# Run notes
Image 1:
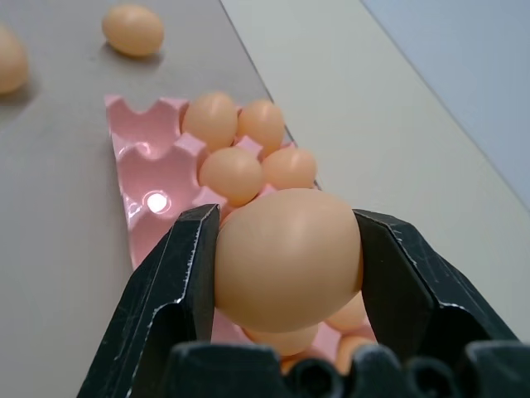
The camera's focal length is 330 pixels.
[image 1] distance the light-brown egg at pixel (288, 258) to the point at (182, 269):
0.03 meters
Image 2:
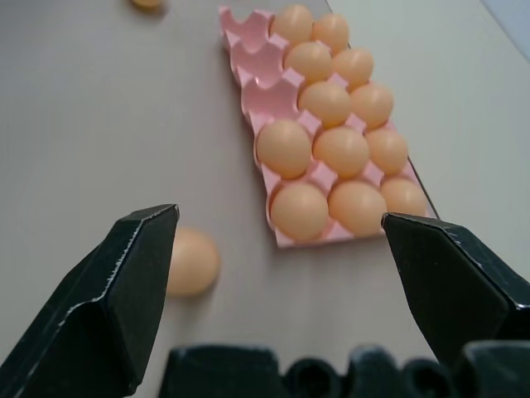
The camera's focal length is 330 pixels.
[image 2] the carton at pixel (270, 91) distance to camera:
0.27 meters
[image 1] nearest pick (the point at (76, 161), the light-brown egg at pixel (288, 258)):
The light-brown egg at pixel (288, 258)
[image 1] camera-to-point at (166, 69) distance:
0.29 meters
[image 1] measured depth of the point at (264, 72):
0.37 meters
